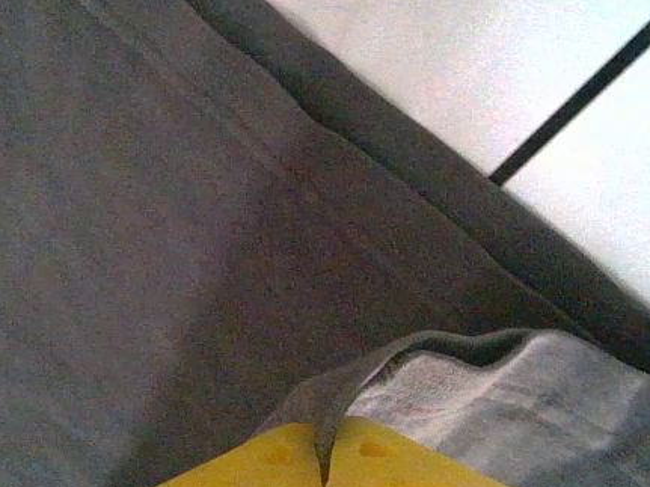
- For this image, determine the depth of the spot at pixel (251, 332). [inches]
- Approximately 7.1 inches.
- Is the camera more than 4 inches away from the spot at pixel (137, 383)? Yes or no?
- Yes.
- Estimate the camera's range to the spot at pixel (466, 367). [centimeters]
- Approximately 13.8 centimeters.
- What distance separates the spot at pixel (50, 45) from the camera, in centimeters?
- Approximately 17.8 centimeters.
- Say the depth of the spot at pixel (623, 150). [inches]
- Approximately 5.1 inches.
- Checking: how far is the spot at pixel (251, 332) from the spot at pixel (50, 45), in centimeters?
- Approximately 10.7 centimeters.
